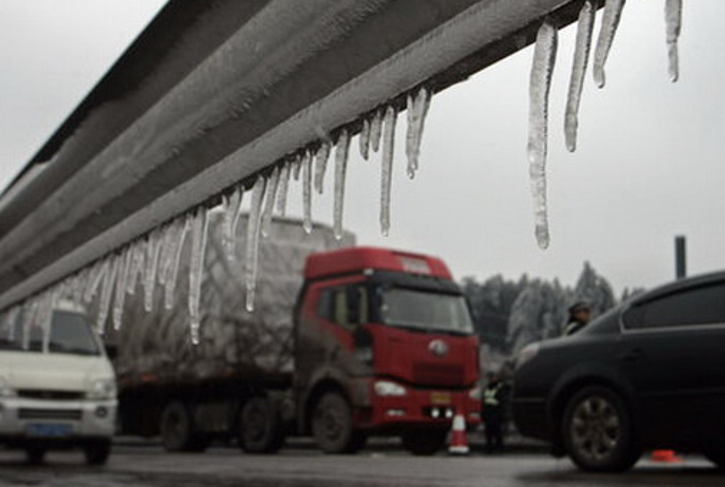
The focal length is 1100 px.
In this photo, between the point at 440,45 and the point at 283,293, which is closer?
the point at 440,45

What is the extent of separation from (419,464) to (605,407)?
2454mm

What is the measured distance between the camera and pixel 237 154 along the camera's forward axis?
203 centimetres

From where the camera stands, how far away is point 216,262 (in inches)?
656

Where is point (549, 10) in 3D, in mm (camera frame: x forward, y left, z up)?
(1406, -239, 298)

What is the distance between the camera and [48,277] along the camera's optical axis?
2.80 m

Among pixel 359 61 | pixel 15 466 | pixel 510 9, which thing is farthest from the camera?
pixel 15 466

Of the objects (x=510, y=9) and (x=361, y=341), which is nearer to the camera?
(x=510, y=9)

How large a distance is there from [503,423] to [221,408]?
5.66m

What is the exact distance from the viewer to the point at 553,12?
1413mm

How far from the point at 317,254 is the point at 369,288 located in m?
1.32

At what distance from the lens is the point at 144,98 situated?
90.6 inches

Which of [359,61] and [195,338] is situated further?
[195,338]

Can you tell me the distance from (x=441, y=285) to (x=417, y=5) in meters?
13.4

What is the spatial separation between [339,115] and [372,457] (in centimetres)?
1083

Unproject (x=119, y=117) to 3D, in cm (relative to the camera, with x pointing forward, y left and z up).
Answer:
(239, 53, 28)

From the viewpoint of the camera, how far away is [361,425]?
46.2 feet

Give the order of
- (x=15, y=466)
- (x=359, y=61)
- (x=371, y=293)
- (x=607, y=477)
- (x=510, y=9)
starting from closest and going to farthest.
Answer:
(x=510, y=9), (x=359, y=61), (x=607, y=477), (x=15, y=466), (x=371, y=293)

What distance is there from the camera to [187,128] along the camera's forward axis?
2172mm

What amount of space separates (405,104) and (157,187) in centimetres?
83

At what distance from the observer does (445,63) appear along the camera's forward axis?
5.08 ft

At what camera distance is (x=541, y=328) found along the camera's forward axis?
36.2 meters

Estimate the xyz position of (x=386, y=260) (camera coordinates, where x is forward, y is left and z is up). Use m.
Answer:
(14.44, -0.32, -0.23)
